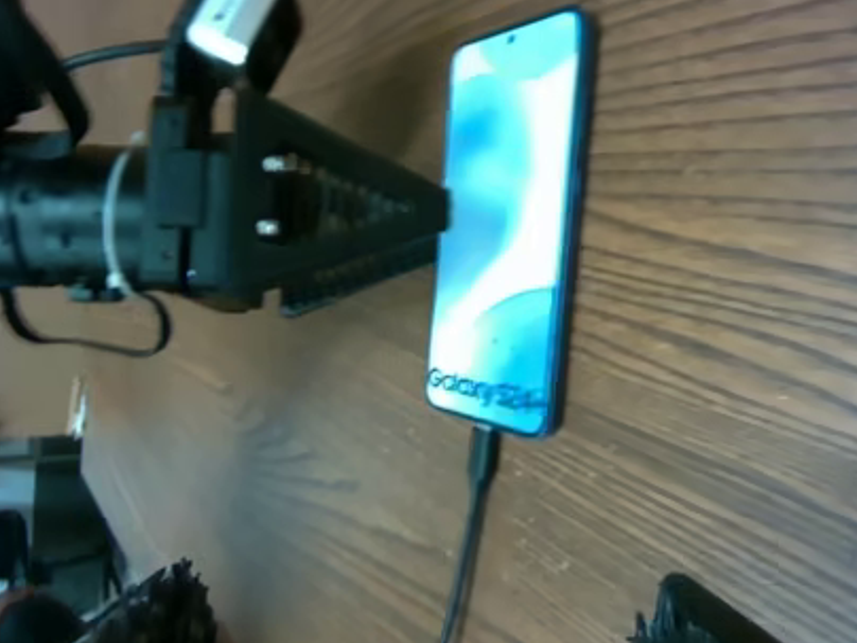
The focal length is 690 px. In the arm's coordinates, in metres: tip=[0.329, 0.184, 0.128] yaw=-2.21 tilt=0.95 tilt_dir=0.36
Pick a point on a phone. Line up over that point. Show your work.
Phone: at (518, 68)
Where the gripper would land: (834, 493)
Offset right in the picture: about -0.107 m
Offset up in the picture: about 0.149 m
Picture right, in the arm's axes = (cos(yaw), sin(yaw)) = (cos(-2.21), sin(-2.21)) = (-0.597, -0.803)
Picture up, in the arm's axes = (-sin(yaw), cos(yaw)) = (0.803, -0.597)
Move = offset right * picture right + offset up * picture up = -0.107 * (-0.597, -0.803) + 0.149 * (0.803, -0.597) = (0.184, -0.003) m
Target = tip + move = (0.329, 0.184) + (0.184, -0.003) = (0.513, 0.181) m
Length of the move = sqrt(0.184^2 + (-0.003)^2) = 0.184 m
Lined up already (within 0.02 m)? 0.184 >= 0.02, so no
